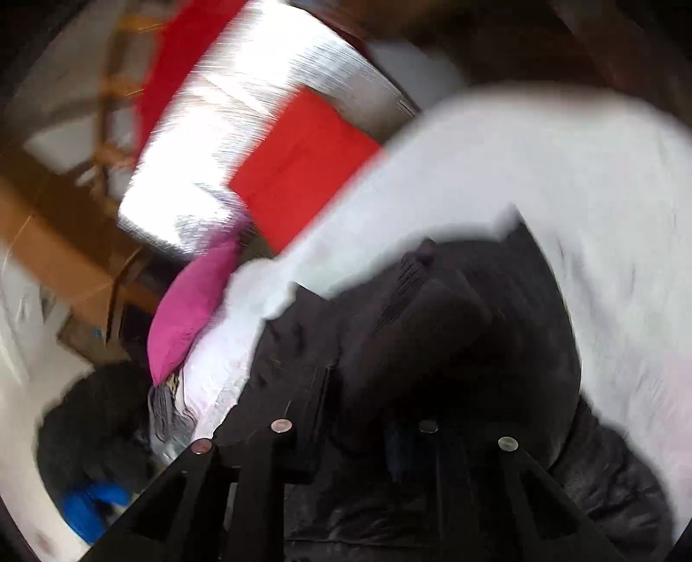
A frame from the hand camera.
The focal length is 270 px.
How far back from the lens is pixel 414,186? 33.6 centimetres
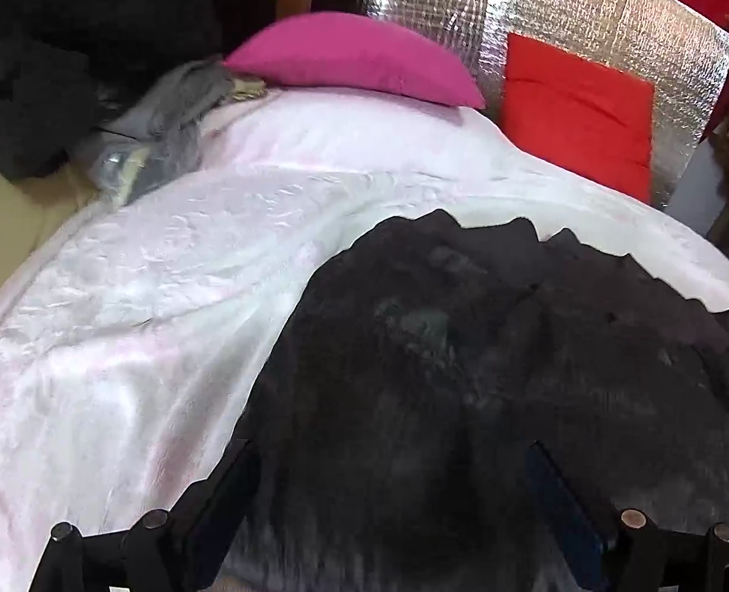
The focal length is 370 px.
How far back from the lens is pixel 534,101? 69.5 centimetres
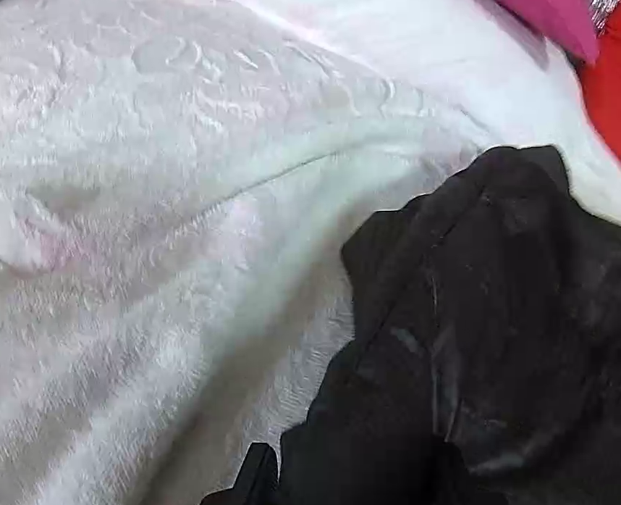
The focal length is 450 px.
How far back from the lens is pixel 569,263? 16.1 centimetres
